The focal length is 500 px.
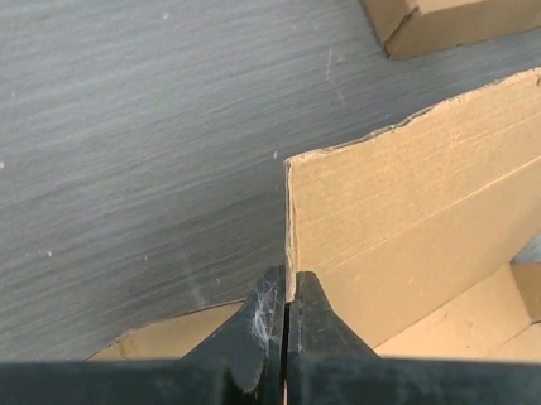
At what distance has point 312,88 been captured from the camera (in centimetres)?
42.9

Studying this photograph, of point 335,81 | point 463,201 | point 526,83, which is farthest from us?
point 335,81

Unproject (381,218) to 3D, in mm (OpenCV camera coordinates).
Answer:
(46, 7, 203)

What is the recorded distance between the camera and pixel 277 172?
15.92 inches

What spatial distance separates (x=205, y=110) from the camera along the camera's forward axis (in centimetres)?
40.2

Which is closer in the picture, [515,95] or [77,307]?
[515,95]

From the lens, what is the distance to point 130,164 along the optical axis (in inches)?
14.89

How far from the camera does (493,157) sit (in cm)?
22.6

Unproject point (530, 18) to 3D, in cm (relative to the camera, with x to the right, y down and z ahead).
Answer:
(25.7, -18.2, 48.1)

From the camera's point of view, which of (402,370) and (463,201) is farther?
(463,201)

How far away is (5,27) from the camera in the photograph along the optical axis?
380 mm

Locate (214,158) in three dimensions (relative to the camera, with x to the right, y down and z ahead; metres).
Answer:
(-0.044, -0.035, 0.395)

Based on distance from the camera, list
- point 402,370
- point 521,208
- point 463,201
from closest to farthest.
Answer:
point 402,370, point 463,201, point 521,208

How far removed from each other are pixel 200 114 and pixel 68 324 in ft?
0.609

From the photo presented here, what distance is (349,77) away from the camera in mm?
440

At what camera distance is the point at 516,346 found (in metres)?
0.414

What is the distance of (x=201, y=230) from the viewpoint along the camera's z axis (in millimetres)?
379

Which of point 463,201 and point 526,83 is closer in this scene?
point 526,83

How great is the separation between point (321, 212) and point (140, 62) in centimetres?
27.9

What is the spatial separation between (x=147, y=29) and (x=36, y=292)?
0.220 meters

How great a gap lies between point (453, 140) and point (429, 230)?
0.200ft

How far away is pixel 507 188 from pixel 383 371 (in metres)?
0.261

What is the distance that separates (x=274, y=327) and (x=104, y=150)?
31.1cm
